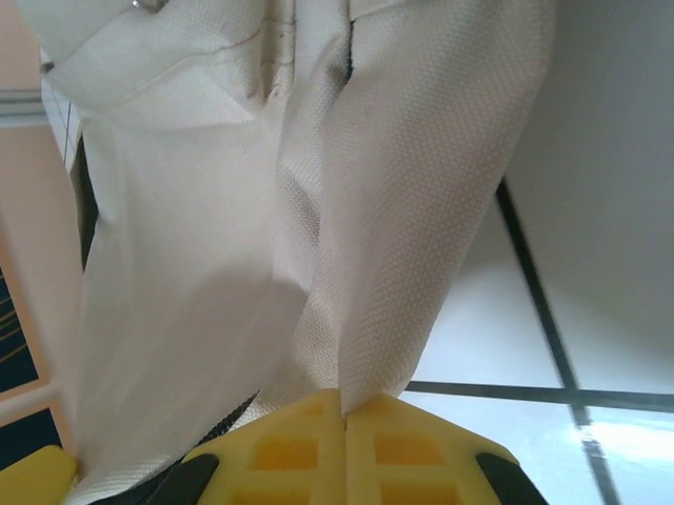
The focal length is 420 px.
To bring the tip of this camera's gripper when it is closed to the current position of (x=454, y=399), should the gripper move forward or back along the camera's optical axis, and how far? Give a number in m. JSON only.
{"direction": "forward", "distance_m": 0.035}

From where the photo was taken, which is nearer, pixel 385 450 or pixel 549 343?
pixel 385 450

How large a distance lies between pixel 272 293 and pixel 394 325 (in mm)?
85

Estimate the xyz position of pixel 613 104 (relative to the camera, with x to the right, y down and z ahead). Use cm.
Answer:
(5.2, -2.8, 7.7)

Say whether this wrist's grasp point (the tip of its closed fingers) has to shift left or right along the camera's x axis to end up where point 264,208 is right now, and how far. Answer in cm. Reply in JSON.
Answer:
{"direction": "left", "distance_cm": 3.0}

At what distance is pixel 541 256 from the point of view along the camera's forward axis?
0.312 feet

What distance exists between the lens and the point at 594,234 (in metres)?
0.09

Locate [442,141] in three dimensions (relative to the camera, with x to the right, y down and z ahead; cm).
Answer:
(2.0, -2.2, 7.8)

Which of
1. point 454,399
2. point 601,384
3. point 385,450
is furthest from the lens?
point 454,399

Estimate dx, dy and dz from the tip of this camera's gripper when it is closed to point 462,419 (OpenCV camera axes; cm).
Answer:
(3.7, 1.6, 3.5)

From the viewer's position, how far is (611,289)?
0.09 meters

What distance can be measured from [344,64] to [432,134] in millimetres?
38

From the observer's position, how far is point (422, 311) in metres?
0.09

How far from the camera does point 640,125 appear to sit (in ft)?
0.24

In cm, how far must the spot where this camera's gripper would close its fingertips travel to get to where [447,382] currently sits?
4.8

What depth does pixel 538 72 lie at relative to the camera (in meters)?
0.07

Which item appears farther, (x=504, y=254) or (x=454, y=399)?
(x=454, y=399)

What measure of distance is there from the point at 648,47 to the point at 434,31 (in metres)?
0.04

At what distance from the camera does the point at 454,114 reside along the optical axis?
0.252 ft

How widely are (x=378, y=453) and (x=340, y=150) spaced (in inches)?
2.62

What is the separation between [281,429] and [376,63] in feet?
0.26

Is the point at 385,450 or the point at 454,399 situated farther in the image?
the point at 454,399

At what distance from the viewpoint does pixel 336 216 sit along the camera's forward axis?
0.344ft

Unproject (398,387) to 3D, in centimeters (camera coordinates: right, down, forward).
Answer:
(1.3, 2.8, 9.0)

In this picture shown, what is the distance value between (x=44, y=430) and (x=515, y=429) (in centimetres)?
67.8

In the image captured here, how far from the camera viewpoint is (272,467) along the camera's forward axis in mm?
72

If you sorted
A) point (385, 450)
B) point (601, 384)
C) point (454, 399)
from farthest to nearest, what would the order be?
point (454, 399)
point (601, 384)
point (385, 450)
